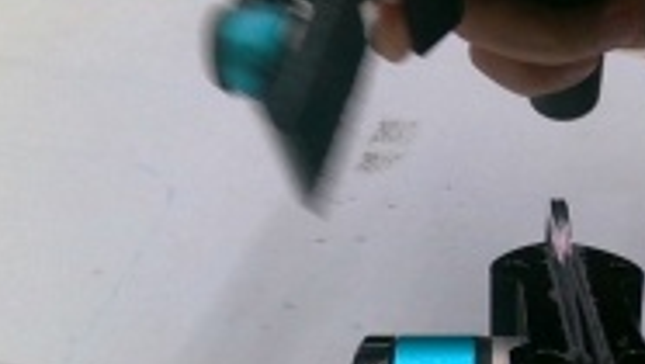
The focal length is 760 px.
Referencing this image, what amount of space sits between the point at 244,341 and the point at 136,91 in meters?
0.20

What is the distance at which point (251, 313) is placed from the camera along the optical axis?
34.0 cm

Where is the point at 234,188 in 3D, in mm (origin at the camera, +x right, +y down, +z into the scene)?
(-43, 5, 406)

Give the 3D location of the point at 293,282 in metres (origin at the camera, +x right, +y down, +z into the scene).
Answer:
(-0.012, 0.046, 0.353)

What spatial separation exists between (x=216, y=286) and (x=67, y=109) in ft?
0.54

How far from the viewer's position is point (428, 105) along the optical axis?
0.46 m

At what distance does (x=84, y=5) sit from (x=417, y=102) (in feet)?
0.78

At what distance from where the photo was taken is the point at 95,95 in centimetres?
47.4

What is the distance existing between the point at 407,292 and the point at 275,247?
0.07 meters

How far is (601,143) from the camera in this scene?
428 millimetres

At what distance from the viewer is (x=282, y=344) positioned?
1.069 feet

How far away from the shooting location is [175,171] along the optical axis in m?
0.42

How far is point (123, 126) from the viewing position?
45.0 cm

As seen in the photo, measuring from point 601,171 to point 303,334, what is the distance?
0.20 metres

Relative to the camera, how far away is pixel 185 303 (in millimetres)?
346

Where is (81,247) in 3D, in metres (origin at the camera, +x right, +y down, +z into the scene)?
(-0.108, 0.032, 0.376)

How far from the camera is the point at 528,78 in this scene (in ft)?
0.70
